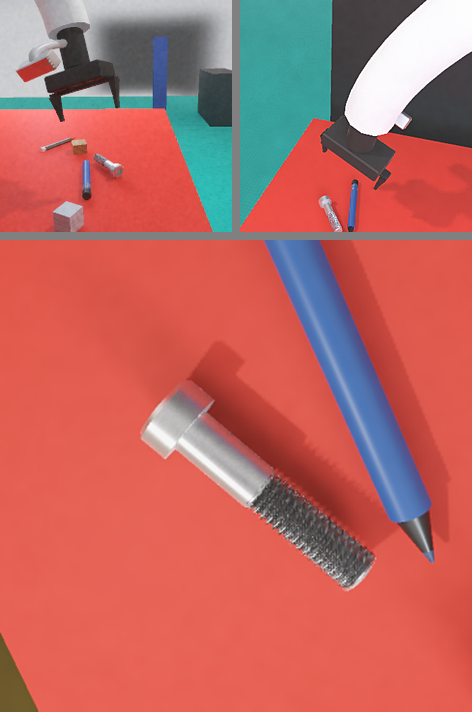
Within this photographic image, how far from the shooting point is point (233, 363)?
8.35 inches

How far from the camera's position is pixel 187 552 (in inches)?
9.92

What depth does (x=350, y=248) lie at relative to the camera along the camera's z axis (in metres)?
0.185

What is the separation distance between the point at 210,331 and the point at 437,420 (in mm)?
75

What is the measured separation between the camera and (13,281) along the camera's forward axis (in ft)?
0.737

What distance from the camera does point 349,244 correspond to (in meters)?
0.185

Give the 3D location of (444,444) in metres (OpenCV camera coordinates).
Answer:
(0.062, -0.010, 0.201)

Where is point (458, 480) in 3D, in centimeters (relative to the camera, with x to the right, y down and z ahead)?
(6.8, 0.1, 20.5)

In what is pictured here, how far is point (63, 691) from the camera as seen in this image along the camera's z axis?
0.313 meters

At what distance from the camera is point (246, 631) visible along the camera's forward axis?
26.0 cm

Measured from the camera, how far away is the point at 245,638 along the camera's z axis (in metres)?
0.261

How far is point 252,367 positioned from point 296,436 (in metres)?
0.026

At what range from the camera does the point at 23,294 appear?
0.740 ft

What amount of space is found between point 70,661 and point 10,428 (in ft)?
0.376

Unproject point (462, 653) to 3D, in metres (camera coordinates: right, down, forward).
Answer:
(0.078, 0.062, 0.232)

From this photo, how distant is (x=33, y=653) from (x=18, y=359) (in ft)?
0.472
